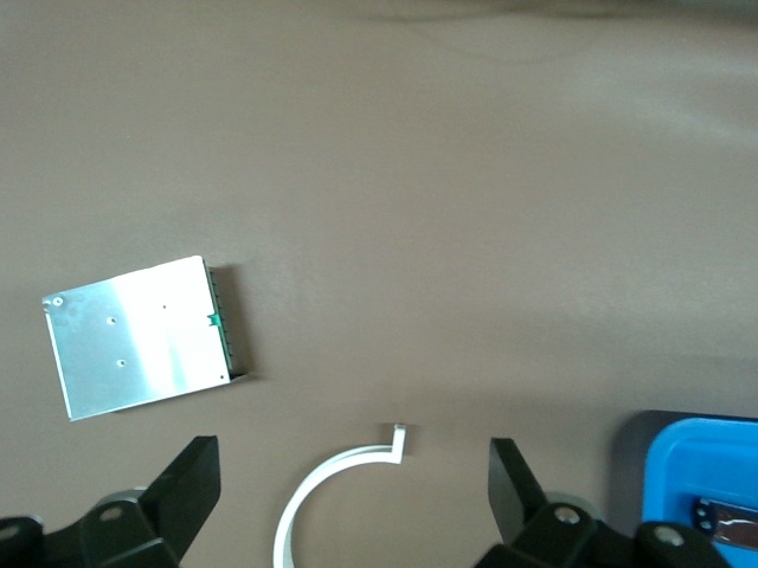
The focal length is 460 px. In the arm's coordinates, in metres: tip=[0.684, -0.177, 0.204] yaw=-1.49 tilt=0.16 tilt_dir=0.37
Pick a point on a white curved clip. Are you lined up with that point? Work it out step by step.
White curved clip: pixel (370, 454)
Where the gripper would land: (383, 382)
Offset right in the image ≈ -0.010 m
Offset up in the image ≈ -0.050 m
Image right, in the arm's axes = (cos(yaw), sin(yaw)) = (cos(-1.49), sin(-1.49)) = (0.081, -0.997)
Image up, in the arm's axes = (-sin(yaw), cos(yaw)) = (0.997, 0.081)
Move = offset right × image right + offset up × image up = -0.010 × (0.081, -0.997) + (-0.050) × (0.997, 0.081) = (-0.051, 0.006) m
Target = tip + move = (0.684, -0.177) + (-0.051, 0.006) = (0.633, -0.171) m
Distance to move = √((-0.051)² + 0.006²) = 0.051 m
Lined up (within 0.02 m)? 0.051 ≥ 0.02, so no
